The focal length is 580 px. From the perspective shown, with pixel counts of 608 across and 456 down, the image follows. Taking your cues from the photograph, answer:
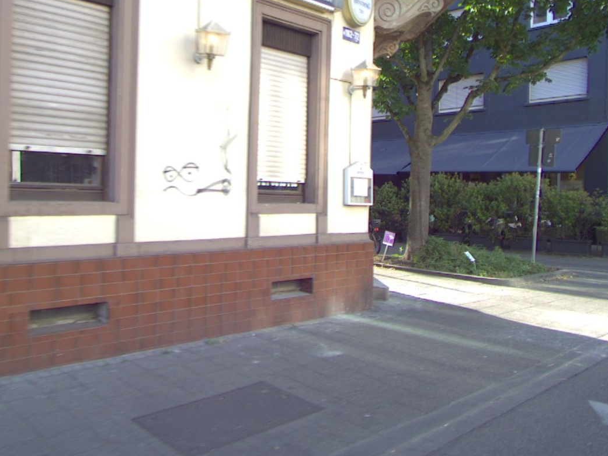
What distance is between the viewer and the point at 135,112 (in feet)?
16.4

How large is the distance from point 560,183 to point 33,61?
71.3ft

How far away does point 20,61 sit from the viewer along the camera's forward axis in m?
4.32

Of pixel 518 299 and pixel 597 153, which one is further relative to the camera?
pixel 597 153

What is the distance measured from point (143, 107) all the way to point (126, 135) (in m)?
0.34

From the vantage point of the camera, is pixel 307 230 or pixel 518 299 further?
pixel 518 299

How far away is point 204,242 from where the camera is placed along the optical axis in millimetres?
5677

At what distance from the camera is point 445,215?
2343 centimetres

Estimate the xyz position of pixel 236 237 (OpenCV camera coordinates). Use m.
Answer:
(-0.71, 0.09, 5.97)

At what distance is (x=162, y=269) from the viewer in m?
5.21

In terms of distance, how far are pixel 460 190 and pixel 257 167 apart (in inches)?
623

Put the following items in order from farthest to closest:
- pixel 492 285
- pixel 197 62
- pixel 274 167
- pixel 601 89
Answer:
pixel 601 89 → pixel 492 285 → pixel 274 167 → pixel 197 62

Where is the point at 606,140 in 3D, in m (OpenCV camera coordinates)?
(10.13, -2.93, 21.70)

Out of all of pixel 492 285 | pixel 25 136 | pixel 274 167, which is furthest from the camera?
pixel 492 285

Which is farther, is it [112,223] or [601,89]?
[601,89]

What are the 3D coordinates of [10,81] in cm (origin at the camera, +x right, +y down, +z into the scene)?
(-225, -108, 412)

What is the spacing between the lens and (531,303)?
29.5ft

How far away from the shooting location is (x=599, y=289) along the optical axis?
36.2ft

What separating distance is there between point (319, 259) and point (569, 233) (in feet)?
46.8

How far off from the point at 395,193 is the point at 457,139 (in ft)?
16.2

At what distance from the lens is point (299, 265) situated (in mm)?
6629

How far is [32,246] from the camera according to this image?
4.35 meters

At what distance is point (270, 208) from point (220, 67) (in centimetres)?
156
